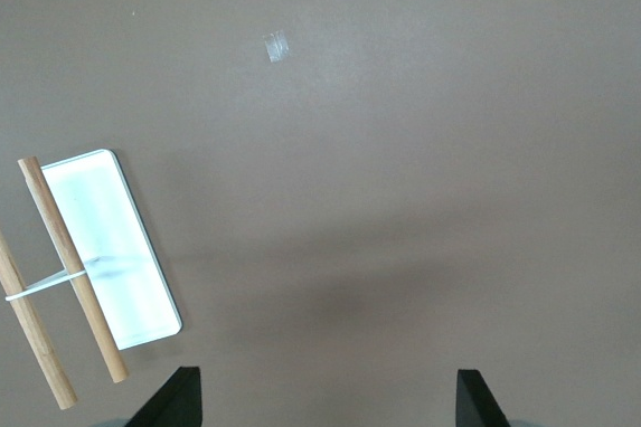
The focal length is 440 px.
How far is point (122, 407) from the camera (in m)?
0.57
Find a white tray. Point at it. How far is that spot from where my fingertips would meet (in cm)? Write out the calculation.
Where the fingertips would meet: at (330, 377), depth ≈ 16.4 cm
White tray: at (92, 195), depth ≈ 51.4 cm
Forward = object depth - fingertip depth = 51.4 - 16.4 = 35.0 cm
Right of the fingertips ≈ -30.7 cm
Down from the fingertips ≈ -8.5 cm
Total distance = sqrt(forward^2 + right^2 + down^2) = sqrt(35.0^2 + (-30.7)^2 + (-8.5)^2) = 47.3 cm
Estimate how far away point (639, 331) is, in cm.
56.5
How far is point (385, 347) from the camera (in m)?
0.56
